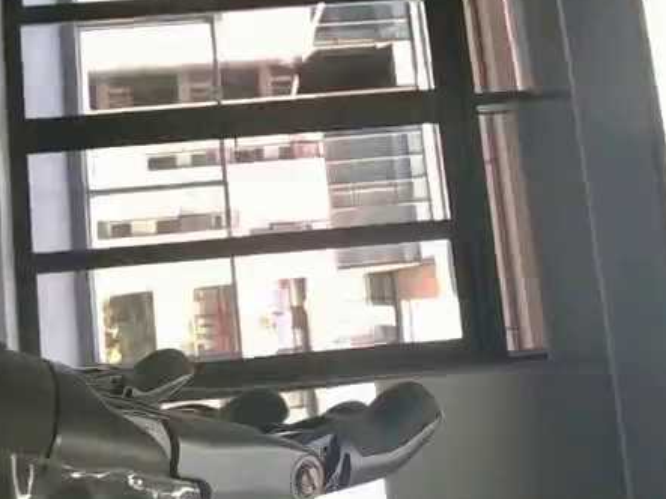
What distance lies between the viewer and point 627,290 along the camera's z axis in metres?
2.29

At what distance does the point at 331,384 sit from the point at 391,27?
1474 mm

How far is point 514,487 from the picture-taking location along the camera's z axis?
95.15 inches

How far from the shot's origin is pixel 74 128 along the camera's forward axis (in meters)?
2.49

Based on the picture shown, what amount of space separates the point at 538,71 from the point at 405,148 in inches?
23.01

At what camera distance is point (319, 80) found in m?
2.67

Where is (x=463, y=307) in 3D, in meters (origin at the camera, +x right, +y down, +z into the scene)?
(0.492, 0.221, 2.561)

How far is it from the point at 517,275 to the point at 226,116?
1.30 m

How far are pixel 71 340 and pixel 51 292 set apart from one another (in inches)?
8.23

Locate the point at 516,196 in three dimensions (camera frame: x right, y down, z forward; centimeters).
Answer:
(70.4, -20.9, 260.5)

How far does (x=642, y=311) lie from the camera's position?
2.29 meters

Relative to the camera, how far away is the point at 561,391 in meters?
2.48

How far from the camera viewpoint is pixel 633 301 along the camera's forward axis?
228.9 centimetres

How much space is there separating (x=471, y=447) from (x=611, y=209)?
973 millimetres

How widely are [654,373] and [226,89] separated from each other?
1.88 metres

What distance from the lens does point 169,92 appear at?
8.644 feet

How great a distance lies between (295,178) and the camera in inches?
103.05

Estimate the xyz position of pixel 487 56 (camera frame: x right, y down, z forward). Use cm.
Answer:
(63.0, -79.8, 273.4)
